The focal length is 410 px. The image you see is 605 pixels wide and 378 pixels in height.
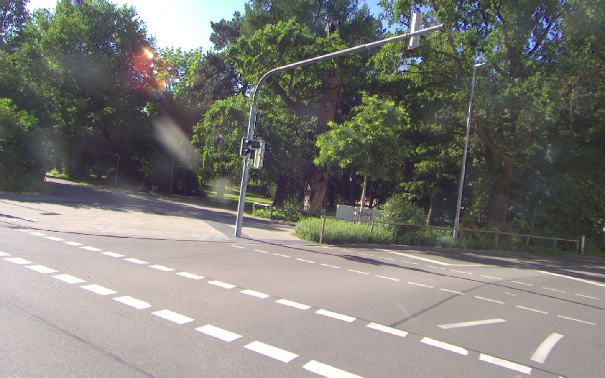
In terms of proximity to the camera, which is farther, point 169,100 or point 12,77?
point 169,100

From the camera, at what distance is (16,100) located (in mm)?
21448

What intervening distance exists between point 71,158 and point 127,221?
35.1 meters

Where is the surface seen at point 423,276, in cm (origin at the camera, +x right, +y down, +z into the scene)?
(291, 204, 1026)

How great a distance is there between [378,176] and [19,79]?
740 inches

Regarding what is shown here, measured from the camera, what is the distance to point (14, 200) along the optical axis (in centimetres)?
1589

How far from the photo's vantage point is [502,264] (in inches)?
604

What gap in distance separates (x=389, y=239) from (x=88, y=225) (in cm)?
1065

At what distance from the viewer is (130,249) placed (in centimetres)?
875

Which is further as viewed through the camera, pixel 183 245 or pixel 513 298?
pixel 183 245

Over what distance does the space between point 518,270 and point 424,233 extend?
5983 mm

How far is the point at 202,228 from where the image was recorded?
47.6 ft

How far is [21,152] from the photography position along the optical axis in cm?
1895

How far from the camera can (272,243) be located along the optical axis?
1305cm

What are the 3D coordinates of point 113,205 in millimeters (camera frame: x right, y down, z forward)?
(-9047, 755, 19043)

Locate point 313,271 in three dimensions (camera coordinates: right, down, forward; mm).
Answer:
(222, 1723, 8984)

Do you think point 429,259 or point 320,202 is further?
point 320,202

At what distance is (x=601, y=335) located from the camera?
22.3ft

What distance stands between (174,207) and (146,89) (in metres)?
27.8

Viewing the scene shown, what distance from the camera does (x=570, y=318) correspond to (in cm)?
770

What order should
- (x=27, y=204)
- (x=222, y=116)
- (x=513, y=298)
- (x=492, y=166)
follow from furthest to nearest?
1. (x=492, y=166)
2. (x=222, y=116)
3. (x=27, y=204)
4. (x=513, y=298)

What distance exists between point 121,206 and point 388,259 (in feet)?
42.9

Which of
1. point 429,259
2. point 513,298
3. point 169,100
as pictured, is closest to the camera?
point 513,298
